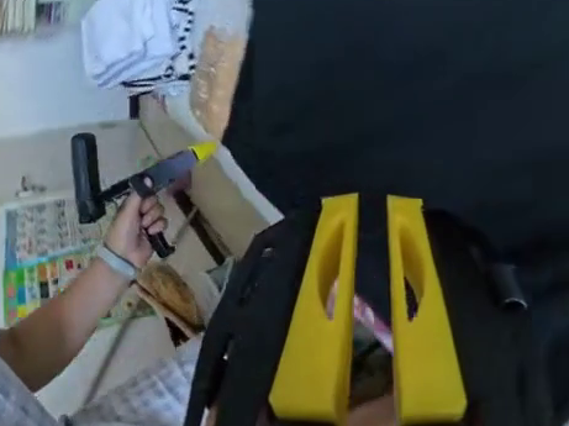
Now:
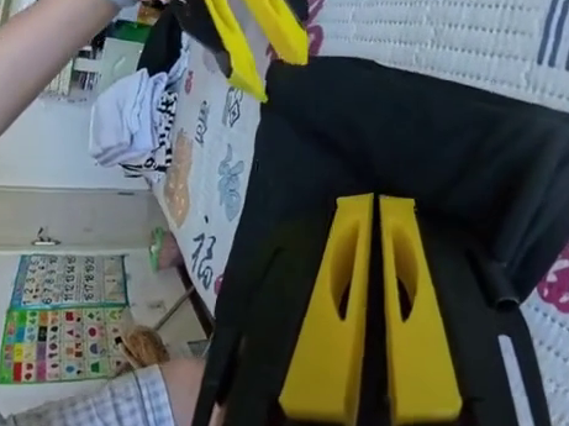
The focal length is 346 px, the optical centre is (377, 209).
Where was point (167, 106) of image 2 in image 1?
[184, 4]
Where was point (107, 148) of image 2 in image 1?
[113, 63]
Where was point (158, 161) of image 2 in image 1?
[179, 69]
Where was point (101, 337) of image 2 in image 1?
[109, 281]
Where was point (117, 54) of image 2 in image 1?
out of view
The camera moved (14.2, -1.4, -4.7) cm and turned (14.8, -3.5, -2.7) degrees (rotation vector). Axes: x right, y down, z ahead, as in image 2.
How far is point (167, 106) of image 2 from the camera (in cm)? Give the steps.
In image 1: (184, 4)
Lens distortion: too large to triangulate
Depth ~ 58.9 cm
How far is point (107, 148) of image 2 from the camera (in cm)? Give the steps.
In image 1: (113, 63)
Lens distortion: too large to triangulate
Depth ~ 58.1 cm
